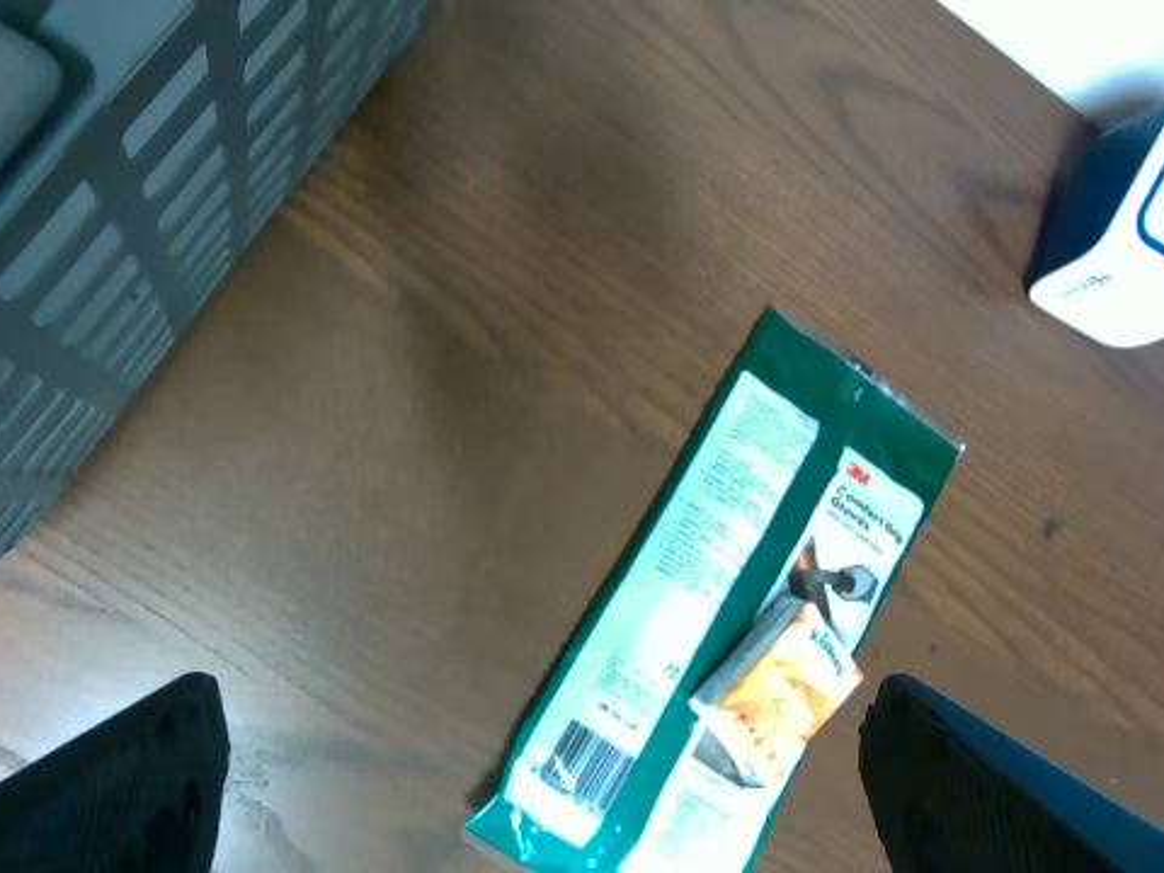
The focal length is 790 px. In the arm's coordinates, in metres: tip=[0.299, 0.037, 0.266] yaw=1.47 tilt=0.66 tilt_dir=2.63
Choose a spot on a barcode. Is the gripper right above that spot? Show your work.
Barcode: at (588, 765)
Going straight down, the gripper lands at: (363, 594)
Offset right in the image ≈ 0.102 m
Offset up in the image ≈ -0.076 m
Image right, in the arm's axes = (cos(yaw), sin(yaw)) = (cos(1.47), sin(1.47)) = (0.101, 0.995)
Image up, in the arm's axes = (-sin(yaw), cos(yaw)) = (-0.995, 0.101)
Move = offset right * image right + offset up * image up = 0.102 * (0.101, 0.995) + (-0.076) * (-0.995, 0.101) = (0.086, 0.094) m
Target = tip + move = (0.299, 0.037) + (0.086, 0.094) = (0.385, 0.131) m
Distance to move = sqrt(0.086^2 + 0.094^2) = 0.127 m
Lined up (within 0.02 m)? 0.127 >= 0.02, so no
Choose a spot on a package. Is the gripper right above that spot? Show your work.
Package: at (816, 464)
Going straight down, the gripper lands at: (363, 594)
Offset right in the image ≈ 0.228 m
Offset up in the image ≈ 0.068 m
Image right, in the arm's axes = (cos(yaw), sin(yaw)) = (cos(1.47), sin(1.47)) = (0.101, 0.995)
Image up, in the arm's axes = (-sin(yaw), cos(yaw)) = (-0.995, 0.101)
Move = offset right * image right + offset up * image up = 0.228 * (0.101, 0.995) + 0.068 * (-0.995, 0.101) = (-0.045, 0.234) m
Target = tip + move = (0.299, 0.037) + (-0.045, 0.234) = (0.254, 0.271) m
Distance to move = sqrt((-0.045)^2 + 0.234^2) = 0.238 m
Lined up (within 0.02 m)? 0.238 >= 0.02, so no
